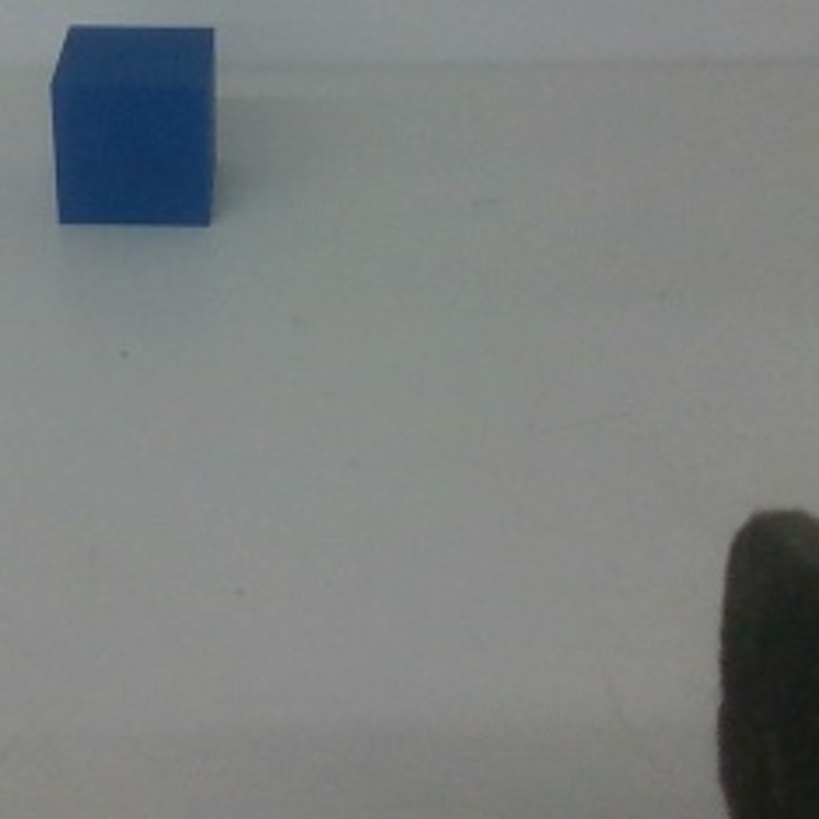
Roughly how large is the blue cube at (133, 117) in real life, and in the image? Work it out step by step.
Physical size ≈ 6.7 cm
Endpoints: (131, 220), (136, 28)
Size in the image = sqrt((136 - 131)^2 + (220 - 28)^2) = 192 px
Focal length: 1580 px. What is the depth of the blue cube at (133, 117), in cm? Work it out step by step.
Depth = focal length * physical size / size in the image = 1580 * 6.7 / 192 = 55.1 cm
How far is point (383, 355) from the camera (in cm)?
46.4
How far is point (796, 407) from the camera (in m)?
0.435
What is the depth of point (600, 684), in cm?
34.7
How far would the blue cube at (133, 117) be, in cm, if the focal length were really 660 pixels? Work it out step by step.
Depth = focal length * physical size / size in the image = 660 * 6.7 / 192 = 23.0 cm
